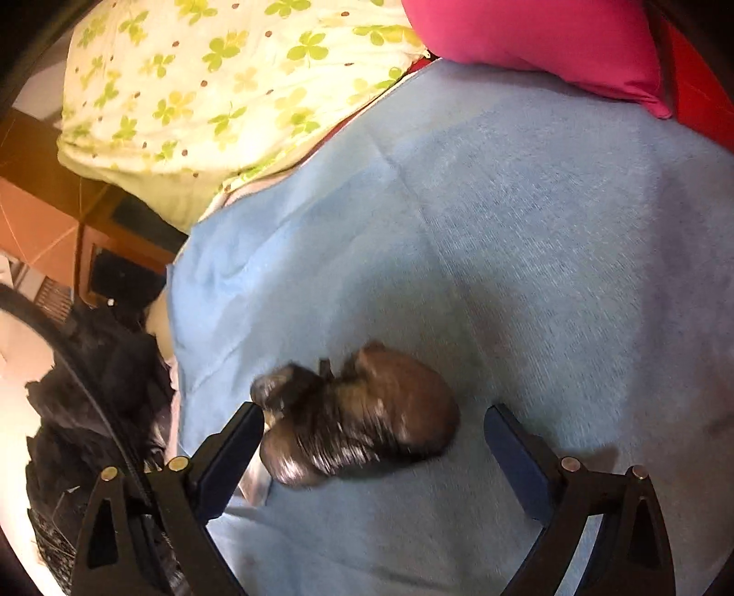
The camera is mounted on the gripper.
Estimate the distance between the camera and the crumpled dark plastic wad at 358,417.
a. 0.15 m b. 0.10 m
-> b
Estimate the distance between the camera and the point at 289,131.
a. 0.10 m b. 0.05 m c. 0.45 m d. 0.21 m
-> c
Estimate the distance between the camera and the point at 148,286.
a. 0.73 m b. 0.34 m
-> a
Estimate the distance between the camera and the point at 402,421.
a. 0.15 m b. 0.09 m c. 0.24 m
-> b
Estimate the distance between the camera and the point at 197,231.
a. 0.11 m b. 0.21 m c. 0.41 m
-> c
